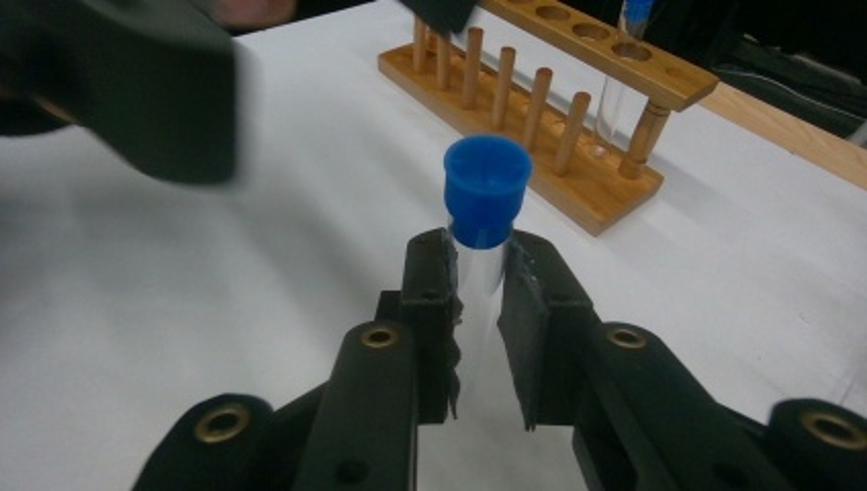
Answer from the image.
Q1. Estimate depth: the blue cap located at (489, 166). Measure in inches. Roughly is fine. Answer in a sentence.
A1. From the viewpoint of this photo, the blue cap located at (489, 166) is 3 in away.

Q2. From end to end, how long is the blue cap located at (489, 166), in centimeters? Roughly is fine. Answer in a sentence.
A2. The physical length of the blue cap located at (489, 166) comes to roughly 2 cm.

